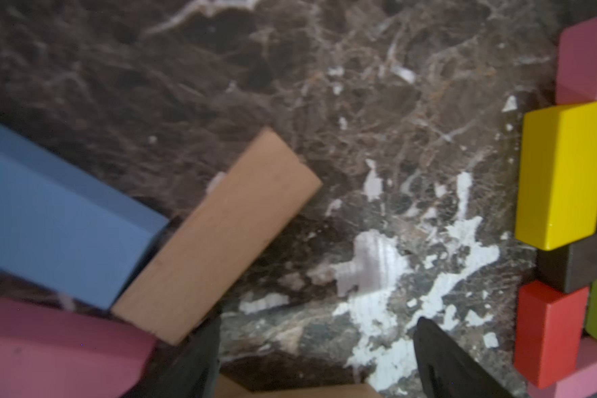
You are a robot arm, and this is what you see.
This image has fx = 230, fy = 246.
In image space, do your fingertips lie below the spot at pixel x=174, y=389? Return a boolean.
False.
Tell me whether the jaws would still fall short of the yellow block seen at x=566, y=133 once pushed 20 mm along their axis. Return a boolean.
true
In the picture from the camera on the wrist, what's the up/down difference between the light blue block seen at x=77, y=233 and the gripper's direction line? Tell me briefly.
A correction of 52 mm up.
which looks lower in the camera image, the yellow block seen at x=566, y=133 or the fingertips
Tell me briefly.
The fingertips are lower in the camera image.
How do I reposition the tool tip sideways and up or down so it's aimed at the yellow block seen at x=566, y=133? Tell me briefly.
You'd go 100 mm to the right and 70 mm up.
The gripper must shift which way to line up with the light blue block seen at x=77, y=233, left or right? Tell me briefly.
My answer: left.
